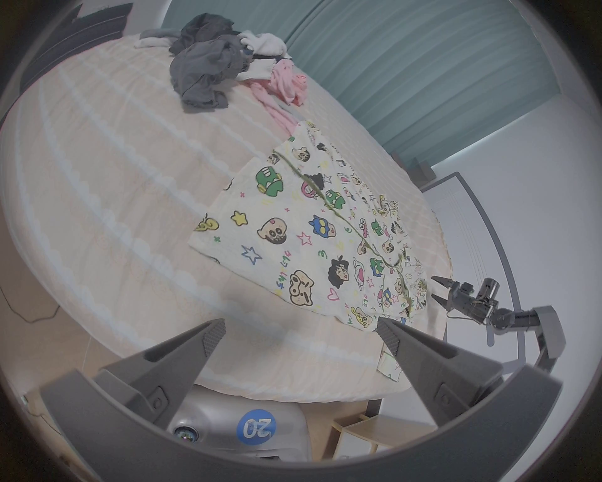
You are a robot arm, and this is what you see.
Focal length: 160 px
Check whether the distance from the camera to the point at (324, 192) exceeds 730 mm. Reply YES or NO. NO
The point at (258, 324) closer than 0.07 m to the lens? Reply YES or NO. NO
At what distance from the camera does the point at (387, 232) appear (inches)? I'd say 18.6 in.
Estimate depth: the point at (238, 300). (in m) Its depth is about 0.164 m.
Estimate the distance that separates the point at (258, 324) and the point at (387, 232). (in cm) Close to 46.2 cm.
